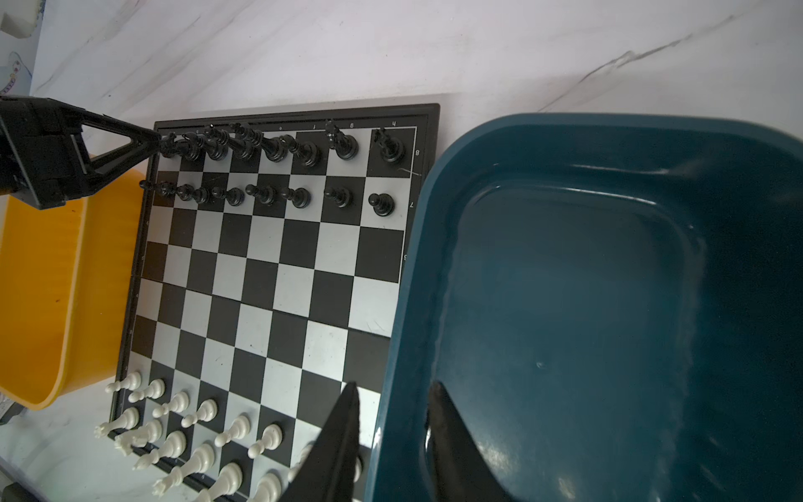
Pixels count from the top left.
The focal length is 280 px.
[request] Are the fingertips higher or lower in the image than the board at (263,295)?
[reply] Lower
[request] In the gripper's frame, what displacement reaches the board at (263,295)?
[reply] Left by 10.5 centimetres / down by 6.1 centimetres / forward by 13.2 centimetres
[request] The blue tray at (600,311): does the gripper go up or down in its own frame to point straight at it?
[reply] Down
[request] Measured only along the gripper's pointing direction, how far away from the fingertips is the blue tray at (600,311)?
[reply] About 7.1 centimetres
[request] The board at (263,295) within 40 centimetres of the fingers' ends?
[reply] Yep
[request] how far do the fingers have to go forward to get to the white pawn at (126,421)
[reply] About 11.0 centimetres
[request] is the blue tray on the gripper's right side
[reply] Yep
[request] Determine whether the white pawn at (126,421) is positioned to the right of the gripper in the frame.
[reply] Nope
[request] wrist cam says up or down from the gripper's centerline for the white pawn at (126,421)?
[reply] Down
